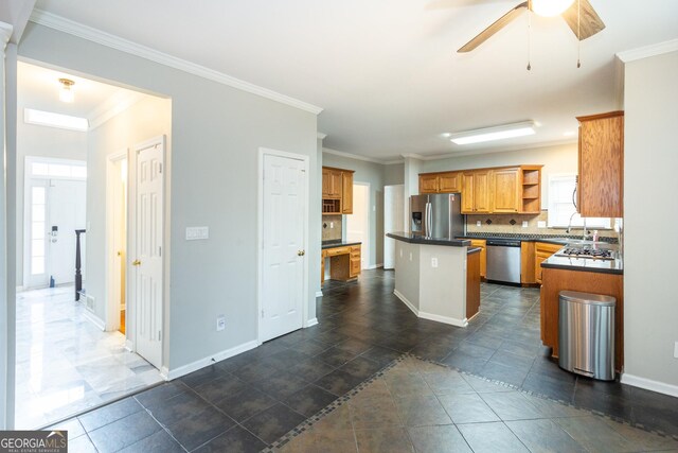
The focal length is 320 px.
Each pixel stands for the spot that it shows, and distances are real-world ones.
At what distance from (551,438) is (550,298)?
5.08 feet

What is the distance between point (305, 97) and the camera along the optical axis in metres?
3.73

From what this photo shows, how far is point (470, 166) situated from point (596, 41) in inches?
183

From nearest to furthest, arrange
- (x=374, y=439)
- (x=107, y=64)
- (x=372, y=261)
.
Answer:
(x=374, y=439), (x=107, y=64), (x=372, y=261)

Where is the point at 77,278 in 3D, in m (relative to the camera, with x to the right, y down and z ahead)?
(-4.28, 0.85, 5.26)

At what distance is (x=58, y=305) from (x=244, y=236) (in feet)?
12.7

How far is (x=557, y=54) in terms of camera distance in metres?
2.78

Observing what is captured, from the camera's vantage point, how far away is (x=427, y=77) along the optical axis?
10.6 ft

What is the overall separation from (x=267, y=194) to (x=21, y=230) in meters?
5.40

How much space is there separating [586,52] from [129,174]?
4.51m

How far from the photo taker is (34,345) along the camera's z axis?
3475mm

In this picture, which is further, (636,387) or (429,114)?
(429,114)

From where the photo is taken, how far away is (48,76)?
306cm

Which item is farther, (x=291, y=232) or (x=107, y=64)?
(x=291, y=232)

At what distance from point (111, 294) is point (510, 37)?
4.89 metres

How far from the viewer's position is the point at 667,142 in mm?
2520

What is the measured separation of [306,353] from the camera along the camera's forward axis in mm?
3309

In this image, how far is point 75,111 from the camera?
4156 millimetres

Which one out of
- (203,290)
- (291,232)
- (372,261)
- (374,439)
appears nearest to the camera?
(374,439)

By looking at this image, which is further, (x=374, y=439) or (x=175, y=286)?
(x=175, y=286)

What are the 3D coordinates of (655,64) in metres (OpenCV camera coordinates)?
(2.54, -1.30, 2.58)

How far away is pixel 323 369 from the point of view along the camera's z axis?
295 centimetres

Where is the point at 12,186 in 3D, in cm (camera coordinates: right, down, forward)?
(-191, -24, 188)
